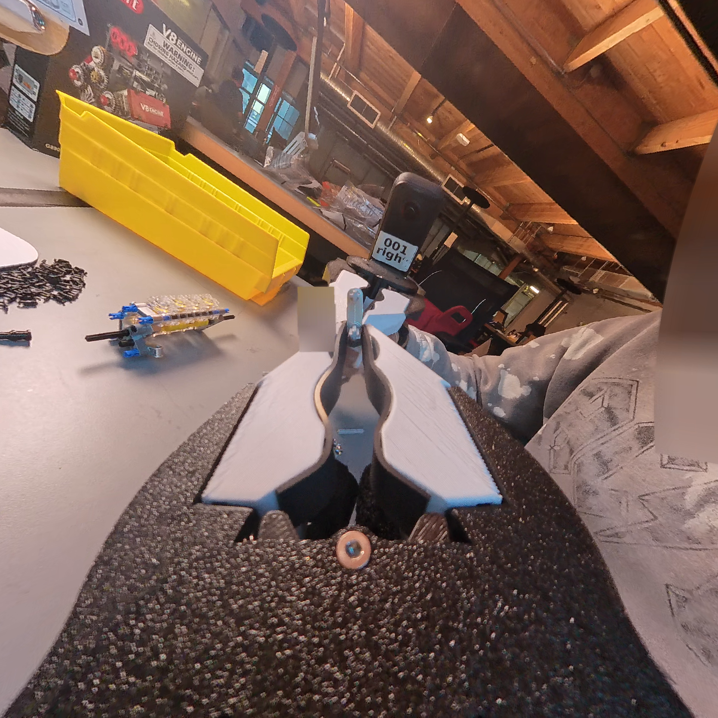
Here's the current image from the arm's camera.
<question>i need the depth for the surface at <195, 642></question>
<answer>That's 4.2cm.</answer>
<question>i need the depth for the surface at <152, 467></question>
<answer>That's 18.1cm.</answer>
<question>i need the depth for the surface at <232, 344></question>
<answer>That's 33.1cm.</answer>
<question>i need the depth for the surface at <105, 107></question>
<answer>That's 44.9cm.</answer>
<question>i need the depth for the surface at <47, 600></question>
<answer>That's 11.9cm.</answer>
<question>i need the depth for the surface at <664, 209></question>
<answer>That's 355.2cm.</answer>
